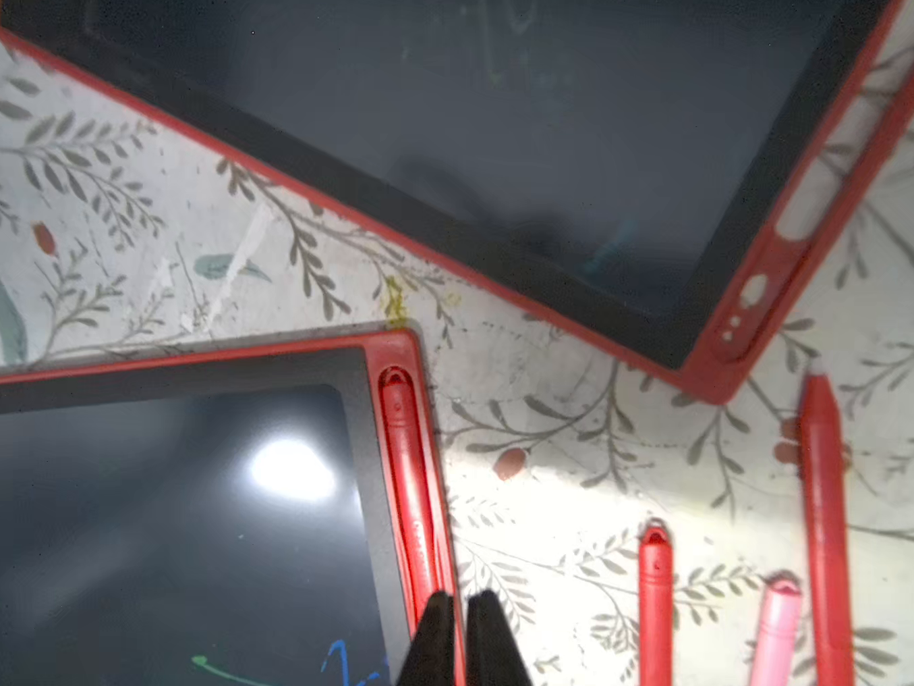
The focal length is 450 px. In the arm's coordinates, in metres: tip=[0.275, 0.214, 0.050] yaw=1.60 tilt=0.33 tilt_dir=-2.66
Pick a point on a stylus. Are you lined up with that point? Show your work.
Stylus: at (407, 466)
Spot straight below the gripper: (491, 515)
Offset right in the picture ≈ -0.024 m
Offset up in the picture ≈ 0.015 m
Picture right, in the arm's axes = (cos(yaw), sin(yaw)) = (cos(1.60), sin(1.60)) = (-0.029, 1.000)
Picture up, in the arm's axes = (-sin(yaw), cos(yaw)) = (-1.000, -0.029)
Move = offset right * picture right + offset up * picture up = -0.024 * (-0.029, 1.000) + 0.015 * (-1.000, -0.029) = (-0.014, -0.024) m
Target = tip + move = (0.275, 0.214) + (-0.014, -0.024) = (0.261, 0.190) m
Distance to move = sqrt((-0.014)^2 + (-0.024)^2) = 0.028 m
Lined up (within 0.02 m)? 0.028 >= 0.02, so no
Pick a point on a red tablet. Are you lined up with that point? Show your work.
Red tablet: at (121, 557)
Spot straight below the gripper: (491, 515)
Offset right in the picture ≈ -0.126 m
Offset up in the picture ≈ -0.024 m
Picture right, in the arm's axes = (cos(yaw), sin(yaw)) = (cos(1.60), sin(1.60)) = (-0.029, 1.000)
Picture up, in the arm's axes = (-sin(yaw), cos(yaw)) = (-1.000, -0.029)
Move = offset right * picture right + offset up * picture up = -0.126 * (-0.029, 1.000) + (-0.024) * (-1.000, -0.029) = (0.028, -0.125) m
Target = tip + move = (0.275, 0.214) + (0.028, -0.125) = (0.303, 0.089) m
Distance to move = sqrt(0.028^2 + (-0.125)^2) = 0.128 m
Lined up (within 0.02 m)? 0.128 >= 0.02, so no
